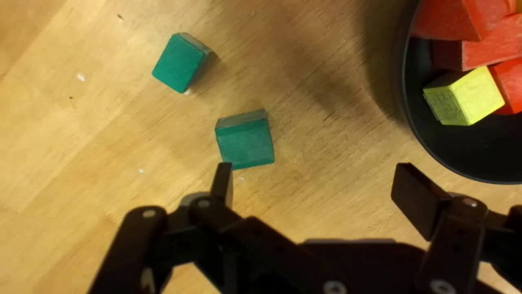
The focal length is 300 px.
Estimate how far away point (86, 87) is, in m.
0.239
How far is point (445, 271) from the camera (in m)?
0.073
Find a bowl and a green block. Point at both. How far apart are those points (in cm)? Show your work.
Bowl: at (485, 157), depth ≈ 22.1 cm
Green block: at (178, 63), depth ≈ 19.9 cm
Offset across the image ≈ 22.9 cm
Depth offset = 22.1 - 19.9 = 2.2 cm
Distance = sqrt(offset across the image^2 + depth offset^2) = sqrt(22.9^2 + 2.2^2) = 23.0 cm
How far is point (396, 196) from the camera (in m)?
0.157
